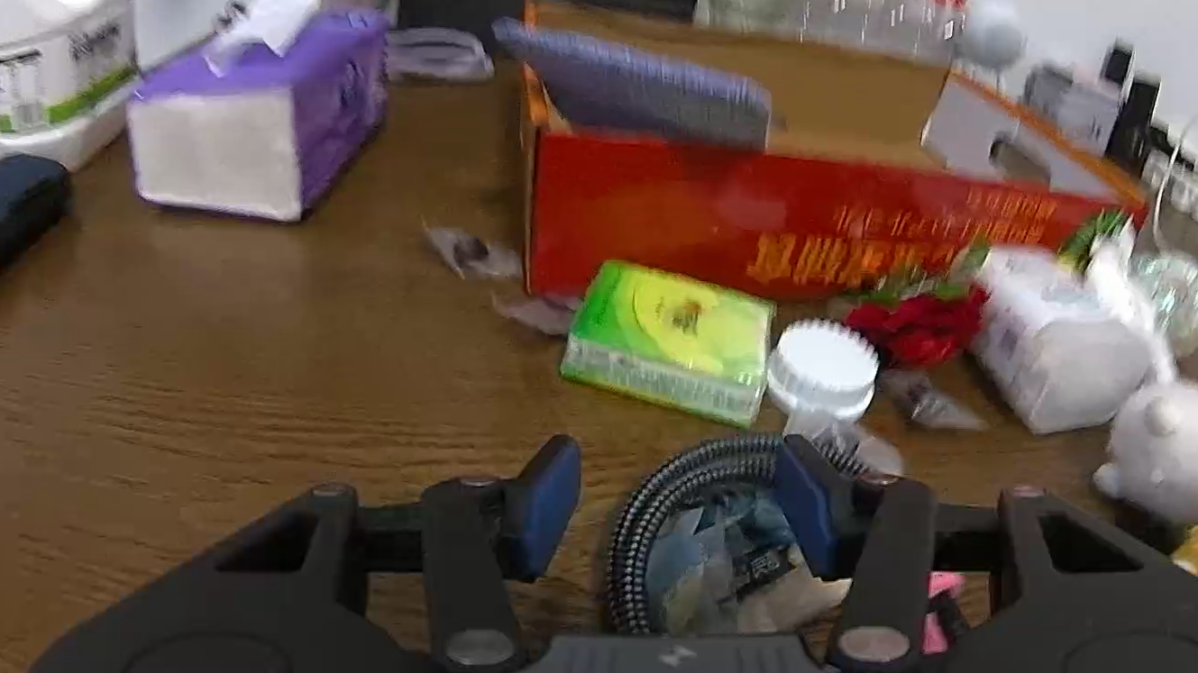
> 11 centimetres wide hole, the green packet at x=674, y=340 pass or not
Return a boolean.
True
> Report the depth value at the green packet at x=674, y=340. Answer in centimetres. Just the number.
21.9
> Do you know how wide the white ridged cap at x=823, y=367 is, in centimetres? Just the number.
3.9
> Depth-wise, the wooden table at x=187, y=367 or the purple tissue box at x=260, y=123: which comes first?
wooden table
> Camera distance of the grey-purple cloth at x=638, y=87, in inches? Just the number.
8.7
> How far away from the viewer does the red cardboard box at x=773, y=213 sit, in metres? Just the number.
0.251
